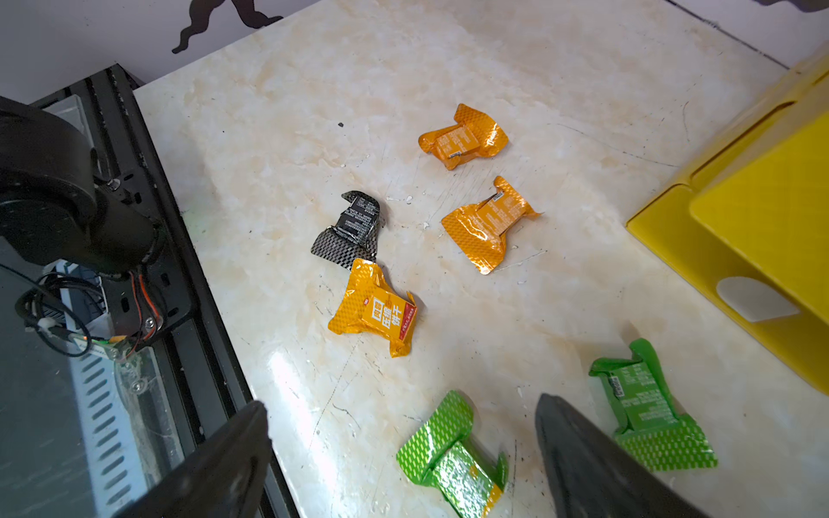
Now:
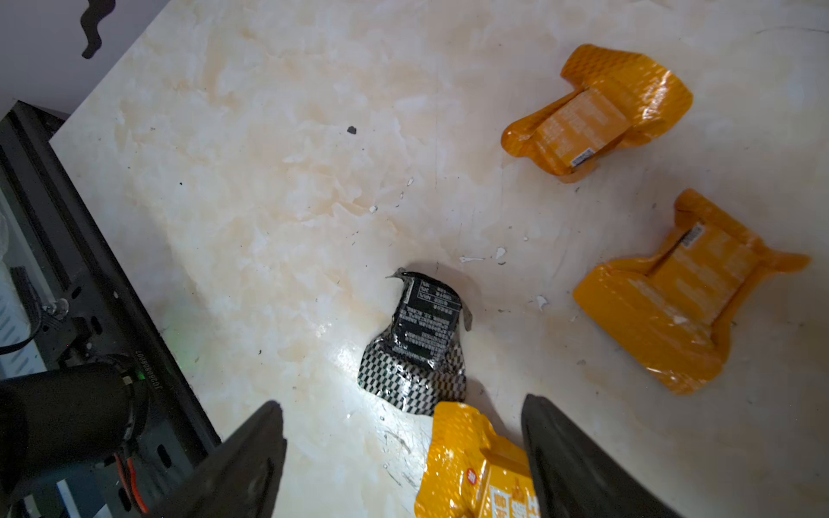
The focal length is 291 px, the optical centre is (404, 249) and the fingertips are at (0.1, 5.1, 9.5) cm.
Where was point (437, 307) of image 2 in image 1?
[367, 211]
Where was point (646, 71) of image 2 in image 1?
[489, 124]
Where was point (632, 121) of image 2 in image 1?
[481, 144]
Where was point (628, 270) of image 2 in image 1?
[468, 210]
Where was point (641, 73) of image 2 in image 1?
[487, 124]
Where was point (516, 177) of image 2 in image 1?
[425, 163]
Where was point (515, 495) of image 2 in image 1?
[386, 304]
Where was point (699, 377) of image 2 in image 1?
[493, 263]
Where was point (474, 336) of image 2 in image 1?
[385, 236]
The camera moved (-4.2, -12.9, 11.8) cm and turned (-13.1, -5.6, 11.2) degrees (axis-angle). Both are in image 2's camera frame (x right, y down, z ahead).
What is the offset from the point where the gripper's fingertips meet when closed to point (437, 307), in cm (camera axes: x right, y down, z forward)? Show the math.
In image 1: (367, 211)
Lens distortion: small
With the camera's turn undone = (367, 211) rotated by (13.1, 5.6, -11.2) degrees = (381, 147)
Parallax in y = 147 - 307 = -160 px
Pixels from centre = 147 - 249 = -102 px
Depth = (focal length × move down - pixels from centre × move ahead) / parallax = (291 × (-12.9) - (-102) × 11.8) / (-160) = (-3753.9 - (-1203.6)) / (-160) = -2550.3 / (-160) = 15.9 cm
Right of the camera ≈ 1.8 cm
Down from the camera ≈ 3.0 cm
From the fingertips = (right, down, depth) - fingertips = (1.8, 3.0, 15.9) - (0.1, 5.1, 9.5) = (1.7, -2.1, 6.4) cm
Between the fingers? no
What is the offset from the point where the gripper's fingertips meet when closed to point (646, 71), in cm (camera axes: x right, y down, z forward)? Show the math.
In image 1: (489, 124)
Lens distortion: small
With the camera's turn undone = (489, 124) rotated by (13.1, 5.6, -11.2) degrees = (498, 8)
Parallax in x = 498 - 646 = -148 px
Pixels from centre = 498 - 404 = 94 px
Depth = (focal length × move right - pixels from centre × move ahead) / parallax = (291 × (-4.2) - 94 × 11.8) / (-148) = (-1222.2 - 1109.2) / (-148) = -2331.4 / (-148) = 15.8 cm
Right of the camera ≈ 13.3 cm
Down from the camera ≈ -9.1 cm
From the fingertips = (right, down, depth) - fingertips = (13.3, -9.1, 15.8) - (0.1, 5.1, 9.5) = (13.2, -14.2, 6.3) cm
Between the fingers? no
